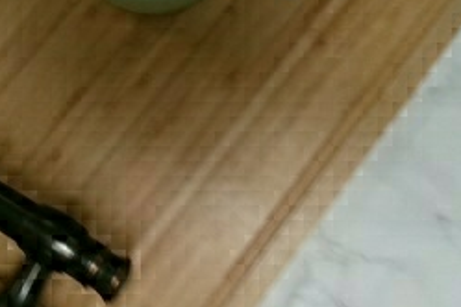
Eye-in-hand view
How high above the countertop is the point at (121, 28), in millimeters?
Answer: It's 16 millimeters up.
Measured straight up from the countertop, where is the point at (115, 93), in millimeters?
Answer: It's 15 millimeters up.
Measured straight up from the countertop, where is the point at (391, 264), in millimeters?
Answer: Its height is 0 millimeters.
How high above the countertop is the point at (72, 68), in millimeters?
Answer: Its height is 16 millimeters.
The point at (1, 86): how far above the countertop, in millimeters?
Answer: Its height is 16 millimeters.
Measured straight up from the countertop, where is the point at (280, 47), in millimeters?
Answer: Its height is 15 millimeters.
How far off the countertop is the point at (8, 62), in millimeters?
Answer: Its height is 16 millimeters.
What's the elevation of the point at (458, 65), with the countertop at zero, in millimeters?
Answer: Its height is 0 millimeters.
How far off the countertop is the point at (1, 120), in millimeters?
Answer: Its height is 15 millimeters.
